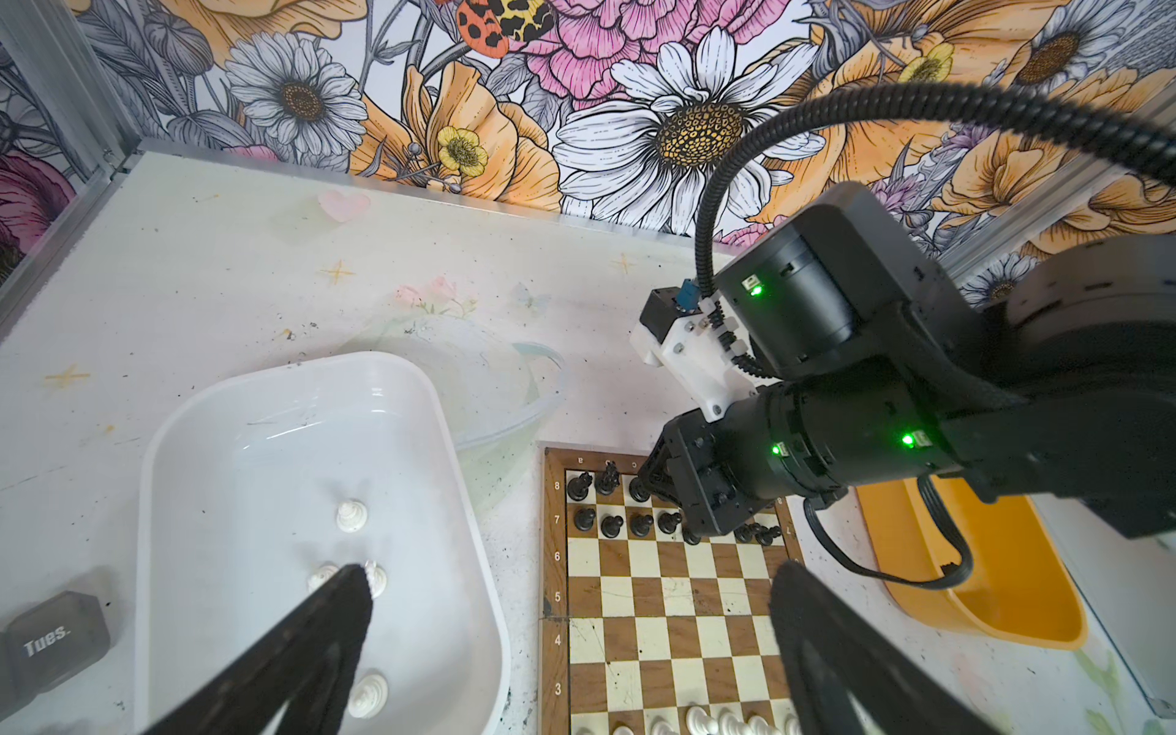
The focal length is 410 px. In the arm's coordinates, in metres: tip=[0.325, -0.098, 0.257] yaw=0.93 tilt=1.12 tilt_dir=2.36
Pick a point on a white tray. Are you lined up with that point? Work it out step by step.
White tray: at (255, 446)
Where the gripper would land if it went straight down: (478, 649)
Offset right in the picture ≈ -0.174 m
Offset up in the picture ≈ 0.117 m
Picture right, in the arm's axes = (cos(yaw), sin(yaw)) = (cos(0.93), sin(0.93)) = (0.598, 0.802)
Picture up, in the arm's axes = (-sin(yaw), cos(yaw)) = (-0.802, 0.598)
Move = offset right * picture right + offset up * picture up = -0.174 * (0.598, 0.802) + 0.117 * (-0.802, 0.598) = (-0.198, -0.070) m
Goal = tip + move = (0.325, -0.098) + (-0.198, -0.070) = (0.127, -0.168) m
Distance to move = sqrt((-0.198)^2 + (-0.070)^2) = 0.210 m
Lined up (within 0.02 m)? 0.210 >= 0.02, so no
